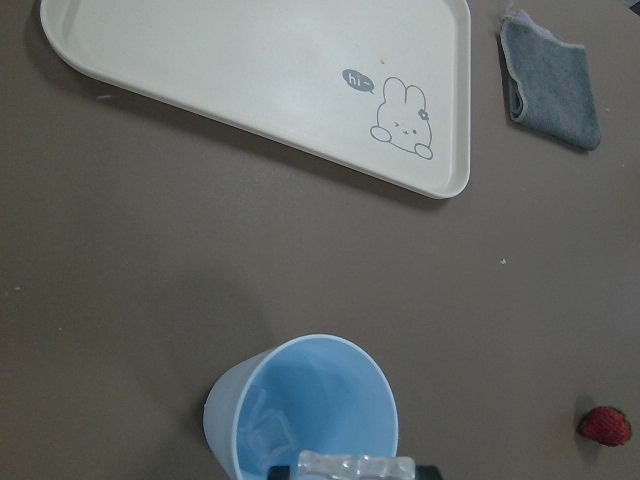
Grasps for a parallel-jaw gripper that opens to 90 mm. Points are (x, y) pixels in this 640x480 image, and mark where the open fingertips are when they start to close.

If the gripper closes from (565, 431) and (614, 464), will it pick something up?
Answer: No

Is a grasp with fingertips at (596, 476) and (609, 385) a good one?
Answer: Yes

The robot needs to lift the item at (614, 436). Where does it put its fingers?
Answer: [[593, 391], [597, 459]]

